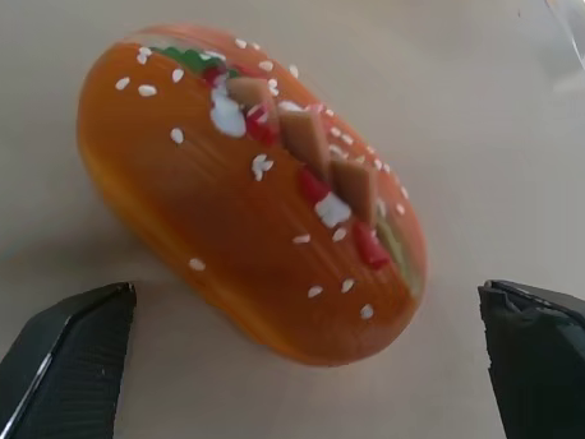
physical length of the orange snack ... 7.7 cm
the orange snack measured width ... 4.1 cm
